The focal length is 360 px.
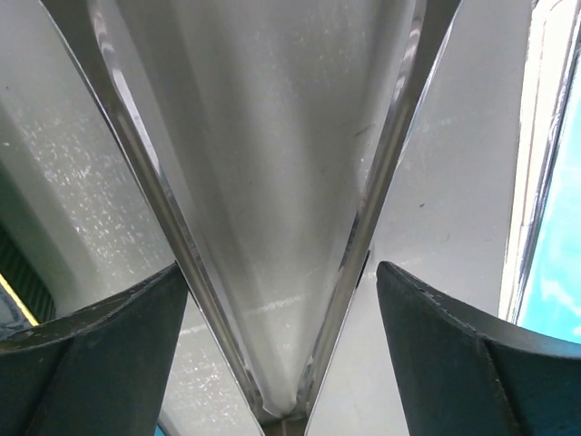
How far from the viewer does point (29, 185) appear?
0.127m

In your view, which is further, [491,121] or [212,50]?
[491,121]

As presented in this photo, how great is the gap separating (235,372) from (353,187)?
0.115 meters

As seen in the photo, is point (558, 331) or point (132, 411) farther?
point (558, 331)

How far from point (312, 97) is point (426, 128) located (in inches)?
1.75

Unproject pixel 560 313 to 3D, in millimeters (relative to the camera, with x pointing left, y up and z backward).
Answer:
(-144, -49, -187)

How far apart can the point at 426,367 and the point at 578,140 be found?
0.372 ft

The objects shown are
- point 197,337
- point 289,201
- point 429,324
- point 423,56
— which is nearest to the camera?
point 429,324

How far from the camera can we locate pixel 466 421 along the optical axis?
7.7 cm

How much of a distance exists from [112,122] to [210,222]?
50mm

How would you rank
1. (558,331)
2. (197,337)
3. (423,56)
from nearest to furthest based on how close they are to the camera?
(423,56)
(197,337)
(558,331)

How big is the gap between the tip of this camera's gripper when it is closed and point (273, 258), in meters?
0.007

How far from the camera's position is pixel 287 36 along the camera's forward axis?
0.113 m

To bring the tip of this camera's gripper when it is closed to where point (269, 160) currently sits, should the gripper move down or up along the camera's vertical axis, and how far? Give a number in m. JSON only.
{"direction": "up", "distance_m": 0.043}

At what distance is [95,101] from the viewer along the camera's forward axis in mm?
116

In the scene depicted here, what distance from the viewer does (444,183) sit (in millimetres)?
144

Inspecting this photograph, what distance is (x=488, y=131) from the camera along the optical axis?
0.441ft

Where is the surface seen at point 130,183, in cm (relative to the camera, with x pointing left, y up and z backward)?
(5.9, 1.4, -13.0)

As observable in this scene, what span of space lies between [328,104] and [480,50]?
55mm

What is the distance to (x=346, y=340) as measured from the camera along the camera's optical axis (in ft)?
0.595

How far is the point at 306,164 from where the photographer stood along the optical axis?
13.4 centimetres

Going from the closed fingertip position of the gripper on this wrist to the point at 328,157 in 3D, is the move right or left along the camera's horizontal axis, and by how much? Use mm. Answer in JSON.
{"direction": "right", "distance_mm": 18}

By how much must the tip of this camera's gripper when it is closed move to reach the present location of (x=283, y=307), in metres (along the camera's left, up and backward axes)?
(-0.001, -0.020, -0.018)

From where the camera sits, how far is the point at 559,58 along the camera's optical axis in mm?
124

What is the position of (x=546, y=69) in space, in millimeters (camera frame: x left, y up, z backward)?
(-91, 54, -125)

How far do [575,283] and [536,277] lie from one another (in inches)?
0.95

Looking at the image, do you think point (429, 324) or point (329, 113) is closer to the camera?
point (429, 324)
